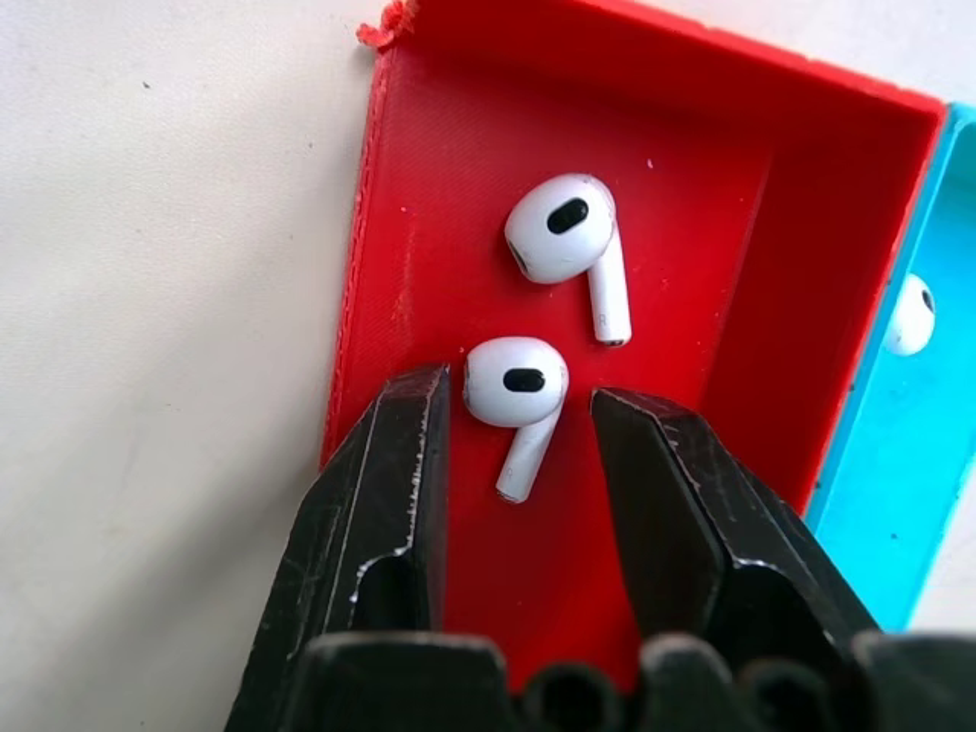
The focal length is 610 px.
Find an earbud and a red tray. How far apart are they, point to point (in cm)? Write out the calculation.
Earbud: at (516, 377), depth ≈ 9.9 cm
Red tray: at (760, 166), depth ≈ 10.5 cm
Difference across the image ≈ 5.6 cm
Depth difference = 10.5 − 9.9 = 0.6 cm
Total distance = √(difference across the image² + depth difference²) = √(5.6² + 0.6²) = 5.6 cm
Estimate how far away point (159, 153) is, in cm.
9.1
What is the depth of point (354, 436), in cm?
7.5
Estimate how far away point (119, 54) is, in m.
0.087
